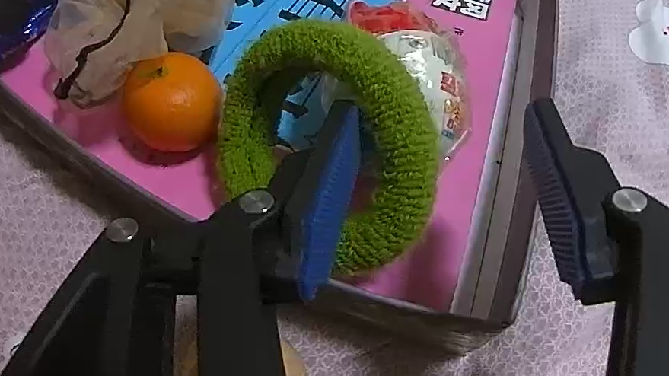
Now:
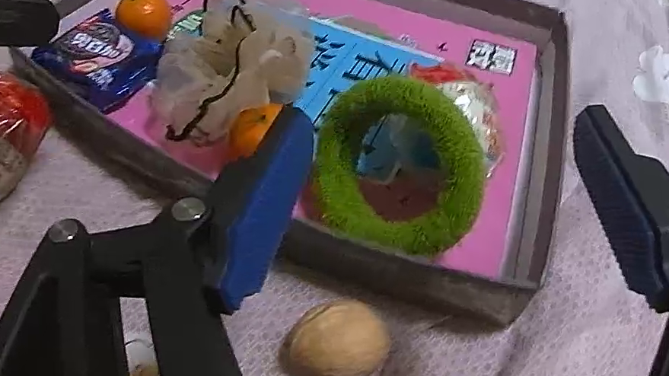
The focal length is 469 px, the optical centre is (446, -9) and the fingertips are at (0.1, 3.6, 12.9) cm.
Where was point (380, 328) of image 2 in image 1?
[295, 355]
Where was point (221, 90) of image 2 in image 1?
[107, 34]
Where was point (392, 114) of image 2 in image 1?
[317, 72]
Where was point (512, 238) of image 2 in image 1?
[475, 244]
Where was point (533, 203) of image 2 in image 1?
[505, 196]
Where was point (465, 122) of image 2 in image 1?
[414, 89]
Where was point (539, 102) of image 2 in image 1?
[519, 56]
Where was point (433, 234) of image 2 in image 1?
[363, 246]
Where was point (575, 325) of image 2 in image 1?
[552, 358]
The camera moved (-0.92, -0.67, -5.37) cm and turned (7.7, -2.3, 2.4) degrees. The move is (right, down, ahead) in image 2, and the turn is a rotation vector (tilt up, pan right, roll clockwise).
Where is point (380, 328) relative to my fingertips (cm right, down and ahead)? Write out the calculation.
Match in image 1: (295, 355)
Lens distortion: too large to triangulate
Estimated depth ≈ 12.9 cm
Right of the camera ≈ -2.3 cm
Down from the camera ≈ 11.5 cm
Offset = (right, down, depth) − fingertips = (-2.3, 11.5, 12.9) − (0.1, 3.6, 12.9) = (-2.4, 7.9, 0.0) cm
Would the fingertips close on that exact spot? no
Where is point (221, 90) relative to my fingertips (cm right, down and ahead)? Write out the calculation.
Match in image 1: (107, 34)
Lens distortion: too large to triangulate
Estimated depth ≈ 18.2 cm
Right of the camera ≈ -9.7 cm
Down from the camera ≈ 4.2 cm
Offset = (right, down, depth) − fingertips = (-9.7, 4.2, 18.2) − (0.1, 3.6, 12.9) = (-9.8, 0.6, 5.3) cm
Would the fingertips close on that exact spot? no
